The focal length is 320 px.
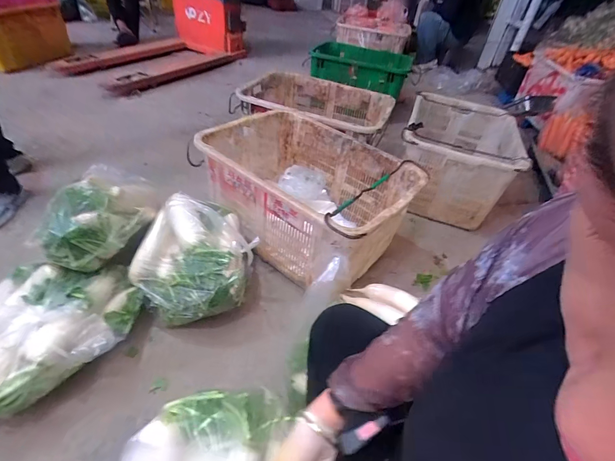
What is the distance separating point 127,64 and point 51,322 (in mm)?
1765

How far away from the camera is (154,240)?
0.885 meters

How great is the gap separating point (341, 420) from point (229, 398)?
0.727 feet

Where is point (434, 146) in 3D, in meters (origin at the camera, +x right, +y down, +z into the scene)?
(0.469, -0.312, 1.181)

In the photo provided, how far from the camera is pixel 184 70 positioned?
6.217 ft

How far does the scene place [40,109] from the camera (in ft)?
5.127

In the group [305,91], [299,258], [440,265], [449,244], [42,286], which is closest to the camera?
[42,286]

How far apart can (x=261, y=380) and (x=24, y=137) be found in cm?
146.2

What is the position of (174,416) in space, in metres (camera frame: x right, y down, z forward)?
(-0.224, 0.313, 0.538)

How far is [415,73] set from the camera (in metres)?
2.494

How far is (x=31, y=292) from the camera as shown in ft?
2.331

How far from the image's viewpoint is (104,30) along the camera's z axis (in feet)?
7.317

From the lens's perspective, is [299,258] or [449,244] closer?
[299,258]

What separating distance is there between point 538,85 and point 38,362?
7.964ft

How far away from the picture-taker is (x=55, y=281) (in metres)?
0.759

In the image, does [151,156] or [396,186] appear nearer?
[396,186]

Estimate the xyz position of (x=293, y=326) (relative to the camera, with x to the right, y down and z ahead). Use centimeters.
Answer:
(-4.1, 29.2, 96.7)

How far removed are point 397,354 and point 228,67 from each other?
210.5 centimetres

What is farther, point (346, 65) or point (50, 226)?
point (346, 65)

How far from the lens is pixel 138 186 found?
38.10 inches

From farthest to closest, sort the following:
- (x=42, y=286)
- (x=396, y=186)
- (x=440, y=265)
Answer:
(x=440, y=265)
(x=396, y=186)
(x=42, y=286)

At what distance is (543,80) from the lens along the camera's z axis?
5.858ft

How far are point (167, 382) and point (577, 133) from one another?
6.265ft
